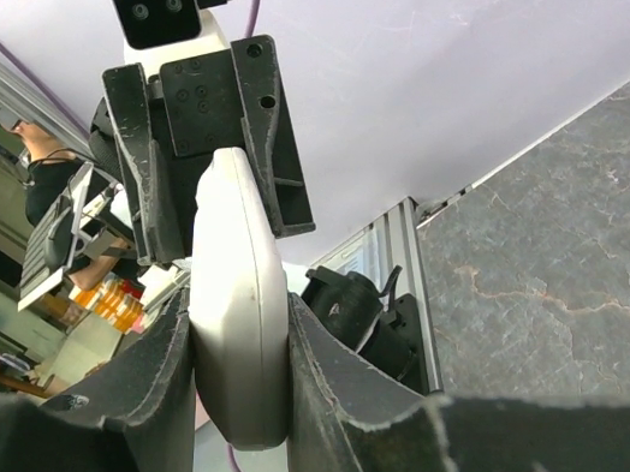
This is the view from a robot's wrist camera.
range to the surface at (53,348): 501.3 cm
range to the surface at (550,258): 54.7 cm
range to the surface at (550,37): 68.2 cm
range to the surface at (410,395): 7.9 cm
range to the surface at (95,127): 34.2 cm
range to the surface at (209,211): 12.7 cm
